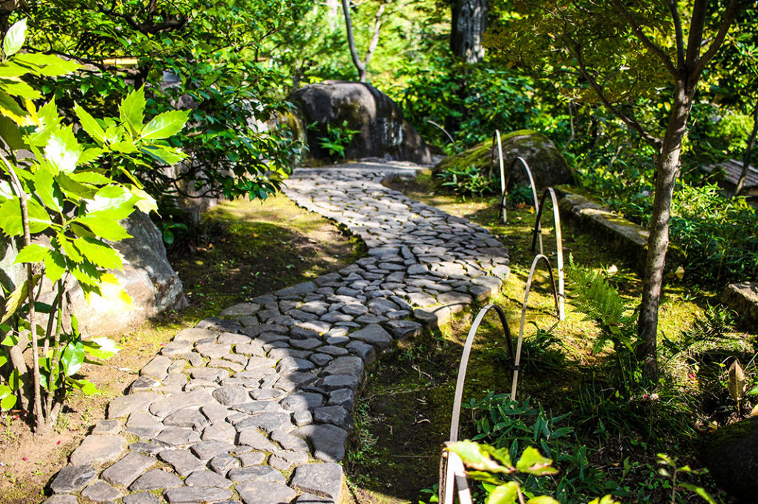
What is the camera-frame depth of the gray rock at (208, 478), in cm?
250.6
